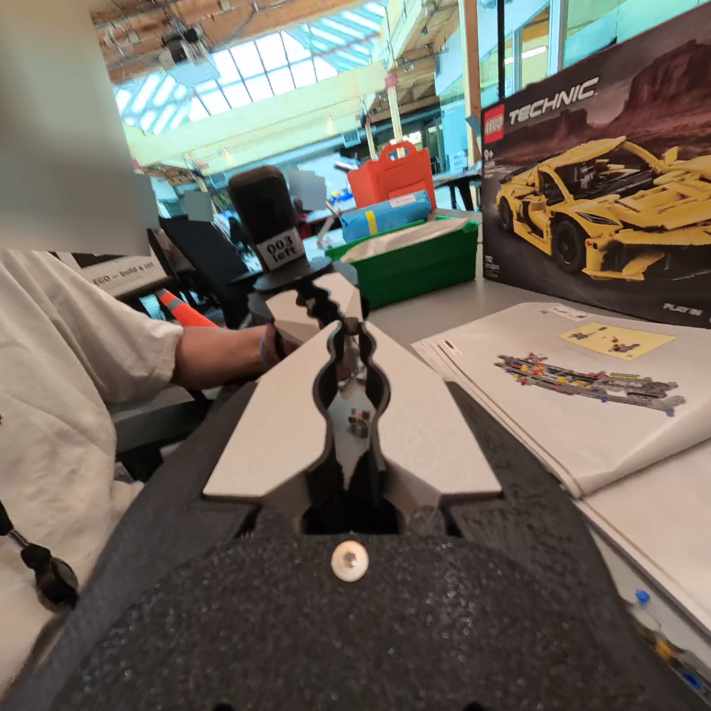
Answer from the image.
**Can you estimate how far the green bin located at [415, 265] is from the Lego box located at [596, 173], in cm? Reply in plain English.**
In the real scene, the Lego box located at [596, 173] and the green bin located at [415, 265] are separated by 26.6 cm, point to point.

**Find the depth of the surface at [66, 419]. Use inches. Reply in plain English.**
The surface at [66, 419] lies at roughly 11.0 in from the camera.

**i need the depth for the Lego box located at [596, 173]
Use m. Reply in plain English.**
The estimated depth of the Lego box located at [596, 173] from the camera is 0.331 m.

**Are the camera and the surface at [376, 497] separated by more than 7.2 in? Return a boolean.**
True

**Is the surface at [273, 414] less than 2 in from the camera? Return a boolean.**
False

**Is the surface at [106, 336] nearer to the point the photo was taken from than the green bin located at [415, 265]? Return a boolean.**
True

